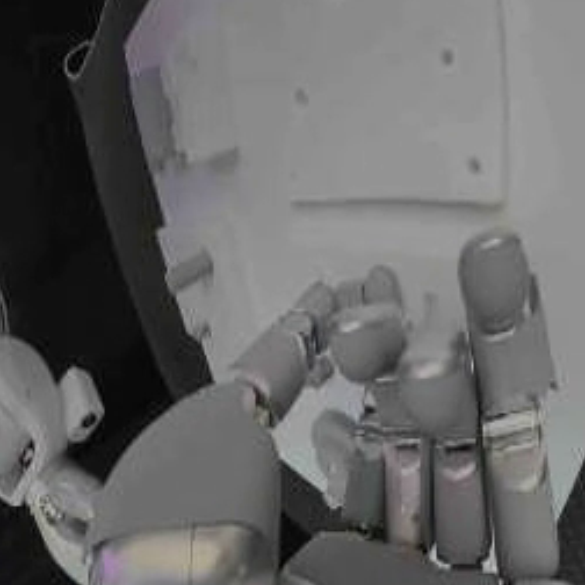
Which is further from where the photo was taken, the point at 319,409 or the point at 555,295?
the point at 319,409

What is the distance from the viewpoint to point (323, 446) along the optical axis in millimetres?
208

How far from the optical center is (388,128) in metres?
0.12

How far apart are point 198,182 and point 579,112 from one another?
23.7 cm

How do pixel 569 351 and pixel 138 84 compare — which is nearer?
pixel 569 351

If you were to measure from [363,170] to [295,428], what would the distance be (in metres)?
0.20

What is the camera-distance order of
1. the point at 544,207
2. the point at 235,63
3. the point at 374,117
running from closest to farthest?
the point at 544,207, the point at 374,117, the point at 235,63

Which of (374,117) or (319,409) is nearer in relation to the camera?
(374,117)

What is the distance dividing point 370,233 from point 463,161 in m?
0.05

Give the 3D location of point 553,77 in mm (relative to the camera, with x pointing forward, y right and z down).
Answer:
(71, 79, -59)

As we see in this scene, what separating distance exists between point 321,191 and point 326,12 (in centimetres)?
6.6

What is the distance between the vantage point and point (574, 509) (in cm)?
9.7

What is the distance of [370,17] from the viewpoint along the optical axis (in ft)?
0.34

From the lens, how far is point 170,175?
0.903 ft

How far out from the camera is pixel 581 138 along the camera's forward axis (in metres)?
0.07

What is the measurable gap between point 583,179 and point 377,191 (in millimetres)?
80

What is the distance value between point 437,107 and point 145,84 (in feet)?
0.67

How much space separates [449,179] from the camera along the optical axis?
105 mm

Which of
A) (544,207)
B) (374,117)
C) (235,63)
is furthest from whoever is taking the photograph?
(235,63)

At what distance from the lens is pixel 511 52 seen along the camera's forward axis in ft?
0.26

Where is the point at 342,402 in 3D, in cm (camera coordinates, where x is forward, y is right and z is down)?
(20.1, 3.3, 5.8)

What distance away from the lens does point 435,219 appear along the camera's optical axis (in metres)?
0.12

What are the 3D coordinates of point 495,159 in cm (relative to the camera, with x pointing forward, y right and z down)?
(9.0, 6.6, -3.9)
